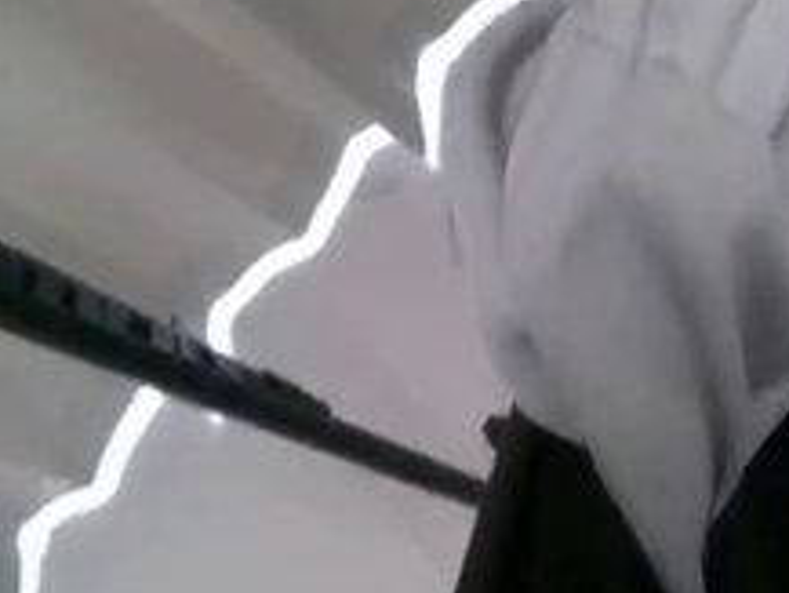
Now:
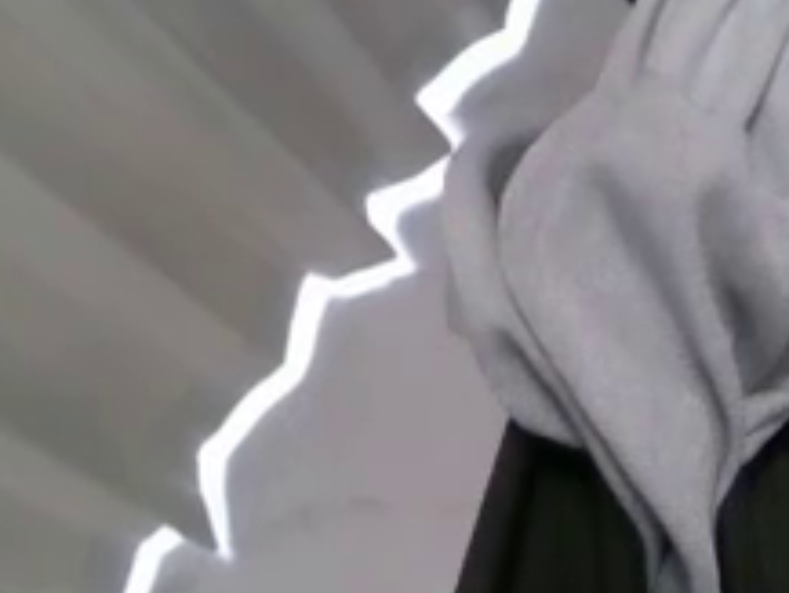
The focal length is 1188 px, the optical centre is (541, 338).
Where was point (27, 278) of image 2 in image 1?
out of view
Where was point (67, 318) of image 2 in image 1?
out of view
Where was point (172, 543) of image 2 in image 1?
[383, 143]
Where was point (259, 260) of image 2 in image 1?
out of view
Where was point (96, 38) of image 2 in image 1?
out of view
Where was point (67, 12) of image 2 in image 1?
out of view
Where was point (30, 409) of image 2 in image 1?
out of view
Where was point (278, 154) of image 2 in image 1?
out of view
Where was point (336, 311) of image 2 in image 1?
out of view
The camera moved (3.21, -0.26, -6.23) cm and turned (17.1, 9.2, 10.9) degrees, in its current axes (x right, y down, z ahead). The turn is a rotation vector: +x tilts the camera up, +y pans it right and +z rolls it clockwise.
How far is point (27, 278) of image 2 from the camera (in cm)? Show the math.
Match in image 1: out of view, so can't triangulate
Depth by eye: about 125.1 cm
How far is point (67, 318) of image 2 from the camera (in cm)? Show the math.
Match in image 1: out of view, so can't triangulate
Depth by eye: about 130.2 cm
